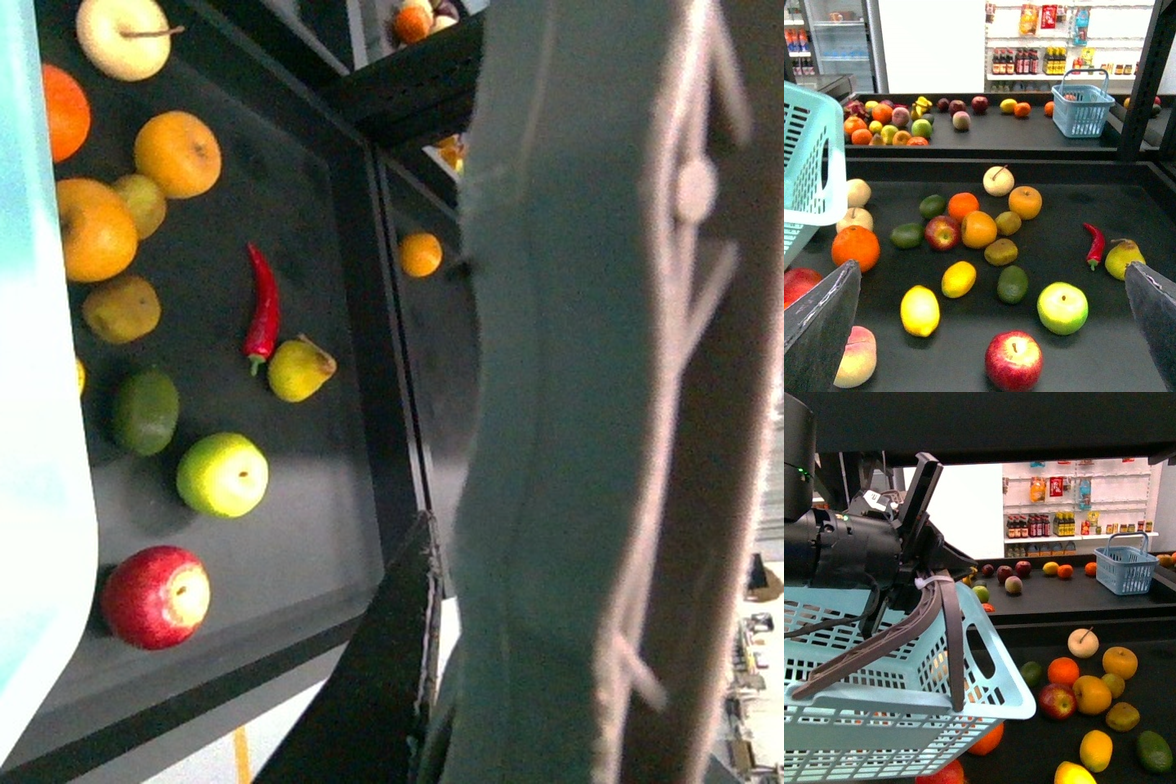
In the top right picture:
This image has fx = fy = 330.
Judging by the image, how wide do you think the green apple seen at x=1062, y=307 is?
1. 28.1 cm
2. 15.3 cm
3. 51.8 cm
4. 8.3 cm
4
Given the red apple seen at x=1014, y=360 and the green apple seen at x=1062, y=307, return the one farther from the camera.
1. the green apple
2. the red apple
1
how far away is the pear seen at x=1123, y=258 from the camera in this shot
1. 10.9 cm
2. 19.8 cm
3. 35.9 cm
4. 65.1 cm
4
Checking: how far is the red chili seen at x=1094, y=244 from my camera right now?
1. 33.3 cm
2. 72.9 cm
2
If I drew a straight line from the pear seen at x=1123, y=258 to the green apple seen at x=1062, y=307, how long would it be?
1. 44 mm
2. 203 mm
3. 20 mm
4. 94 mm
2
